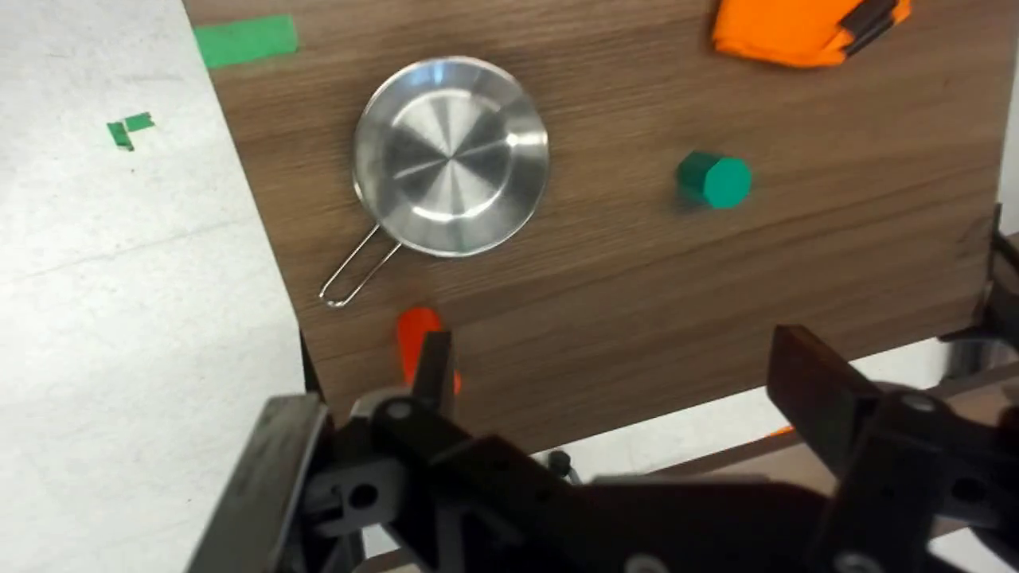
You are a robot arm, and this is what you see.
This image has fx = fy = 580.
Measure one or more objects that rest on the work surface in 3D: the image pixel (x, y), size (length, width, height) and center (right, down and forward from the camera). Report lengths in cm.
silver metal pan: [451, 156], [18.0, 13.2, 2.0], [-6.1, -8.1, 40.9] cm
green cylinder: [719, 181], [3.6, 3.5, 4.5], [15.3, -8.3, 44.2] cm

